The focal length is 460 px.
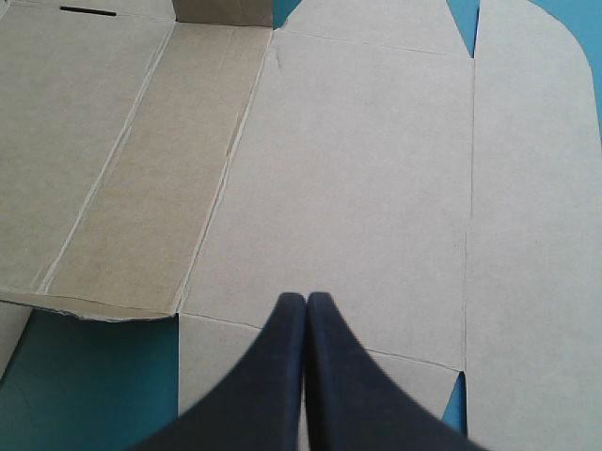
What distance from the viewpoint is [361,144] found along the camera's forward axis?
368mm

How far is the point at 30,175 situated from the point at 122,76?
4.50 inches

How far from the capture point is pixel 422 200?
0.343 metres

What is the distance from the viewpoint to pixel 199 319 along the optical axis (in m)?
0.303

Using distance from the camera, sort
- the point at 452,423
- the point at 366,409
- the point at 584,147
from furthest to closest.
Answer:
the point at 584,147 → the point at 452,423 → the point at 366,409

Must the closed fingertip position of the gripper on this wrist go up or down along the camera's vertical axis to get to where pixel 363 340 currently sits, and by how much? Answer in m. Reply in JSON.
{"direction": "down", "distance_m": 0.054}

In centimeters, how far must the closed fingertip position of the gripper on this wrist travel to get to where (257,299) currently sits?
19.1

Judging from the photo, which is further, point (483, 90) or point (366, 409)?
point (483, 90)

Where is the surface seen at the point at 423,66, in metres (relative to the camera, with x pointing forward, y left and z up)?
(0.406, -0.108, 0.120)

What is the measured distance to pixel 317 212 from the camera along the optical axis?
340mm

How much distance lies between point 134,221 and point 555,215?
303 mm

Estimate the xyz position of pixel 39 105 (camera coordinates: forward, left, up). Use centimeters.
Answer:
(39.6, 22.0, 8.3)

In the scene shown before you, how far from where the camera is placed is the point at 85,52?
425mm

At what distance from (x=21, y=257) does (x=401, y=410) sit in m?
0.333

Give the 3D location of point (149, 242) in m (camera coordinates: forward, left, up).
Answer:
(0.332, 0.107, -0.028)

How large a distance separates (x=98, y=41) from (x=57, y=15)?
0.060m

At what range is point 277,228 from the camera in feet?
1.096

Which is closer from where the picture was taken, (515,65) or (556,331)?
(556,331)

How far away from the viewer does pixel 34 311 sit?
31.0 centimetres

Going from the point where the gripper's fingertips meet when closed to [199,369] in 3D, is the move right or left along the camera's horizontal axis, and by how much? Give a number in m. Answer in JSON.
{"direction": "left", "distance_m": 0.063}

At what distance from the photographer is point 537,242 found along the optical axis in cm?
32.4

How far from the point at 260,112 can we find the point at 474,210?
0.186m

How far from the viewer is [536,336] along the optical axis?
0.293m

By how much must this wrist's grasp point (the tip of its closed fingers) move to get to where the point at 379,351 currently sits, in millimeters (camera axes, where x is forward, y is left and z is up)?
(168, -48, -60)

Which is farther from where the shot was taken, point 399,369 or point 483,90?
point 483,90

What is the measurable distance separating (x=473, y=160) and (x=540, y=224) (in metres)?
0.066

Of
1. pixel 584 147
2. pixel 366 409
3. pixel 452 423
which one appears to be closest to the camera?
pixel 366 409
